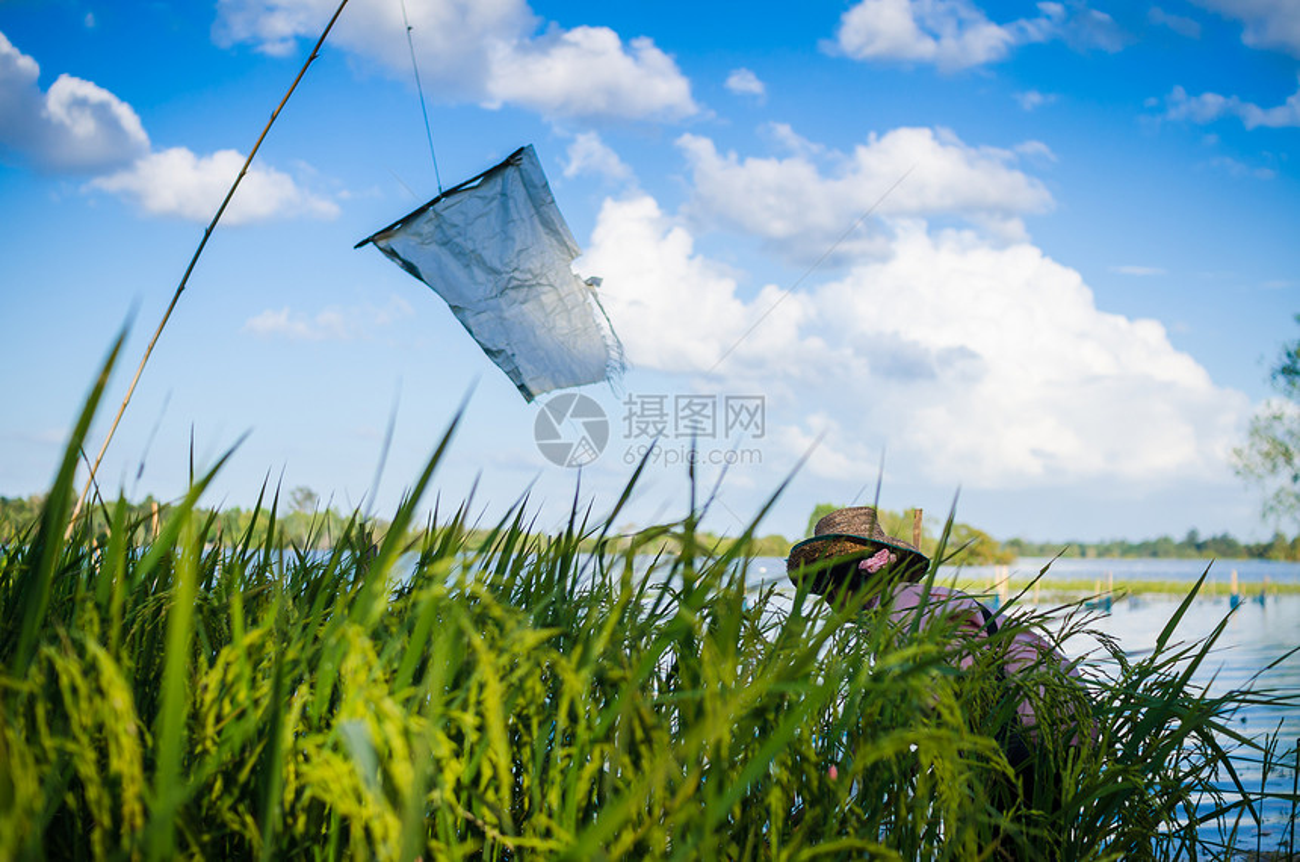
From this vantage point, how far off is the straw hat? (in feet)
Roughly 12 ft.
